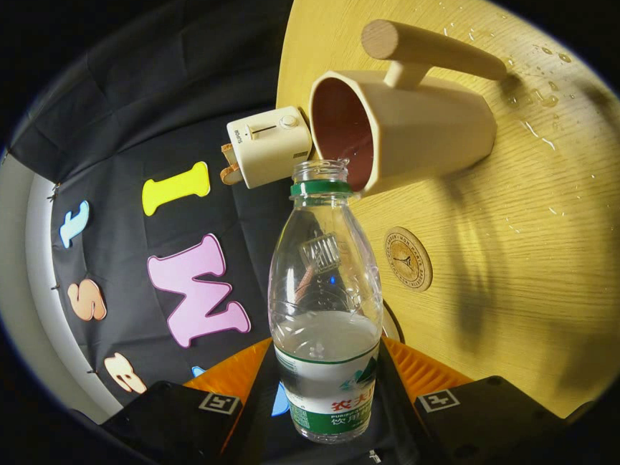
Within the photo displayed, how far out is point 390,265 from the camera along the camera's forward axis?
1.053ft

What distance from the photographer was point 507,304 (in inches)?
5.38

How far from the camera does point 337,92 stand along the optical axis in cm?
11.5

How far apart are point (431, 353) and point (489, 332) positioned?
0.479 feet

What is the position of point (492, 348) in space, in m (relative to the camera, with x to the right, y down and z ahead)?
(0.183, 0.134, 0.155)

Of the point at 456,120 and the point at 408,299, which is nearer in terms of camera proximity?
the point at 456,120

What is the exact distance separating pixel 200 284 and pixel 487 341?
2.287 feet

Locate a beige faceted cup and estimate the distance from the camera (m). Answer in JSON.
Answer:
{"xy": [403, 125], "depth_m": 0.083}

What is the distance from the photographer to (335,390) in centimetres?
9.1

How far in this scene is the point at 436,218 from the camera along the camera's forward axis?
0.207 meters

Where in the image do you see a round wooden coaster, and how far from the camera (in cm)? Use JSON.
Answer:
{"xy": [408, 258], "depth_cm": 26.7}

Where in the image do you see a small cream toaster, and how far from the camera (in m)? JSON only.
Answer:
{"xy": [267, 145], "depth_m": 0.399}

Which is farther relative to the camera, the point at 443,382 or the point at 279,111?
the point at 279,111

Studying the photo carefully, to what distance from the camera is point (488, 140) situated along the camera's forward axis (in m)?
0.107

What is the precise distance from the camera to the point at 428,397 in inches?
2.25

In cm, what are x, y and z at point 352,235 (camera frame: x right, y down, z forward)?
(1.9, 0.1, 10.5)

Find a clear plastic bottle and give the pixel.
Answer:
[325,299]

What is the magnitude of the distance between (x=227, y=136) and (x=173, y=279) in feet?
2.014

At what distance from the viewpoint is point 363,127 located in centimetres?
14.8

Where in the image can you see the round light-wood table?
[555, 250]

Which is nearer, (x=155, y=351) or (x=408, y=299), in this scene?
(x=408, y=299)

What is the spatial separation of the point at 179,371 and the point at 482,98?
0.947 metres
